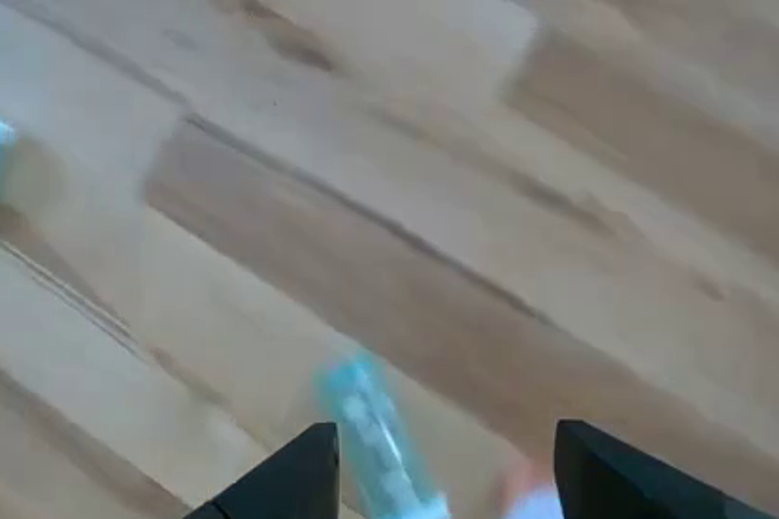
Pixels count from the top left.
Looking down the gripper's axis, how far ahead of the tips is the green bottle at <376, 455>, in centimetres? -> 9.6 cm
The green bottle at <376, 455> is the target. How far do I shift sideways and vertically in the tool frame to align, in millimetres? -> 19 mm to the left, then 60 mm down
